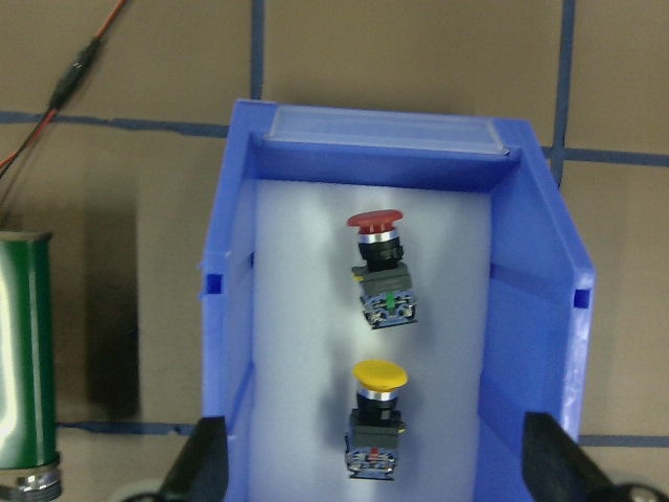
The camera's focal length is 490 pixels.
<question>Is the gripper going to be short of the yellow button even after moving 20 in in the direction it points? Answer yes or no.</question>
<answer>no</answer>
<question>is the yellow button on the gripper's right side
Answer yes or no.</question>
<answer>yes</answer>
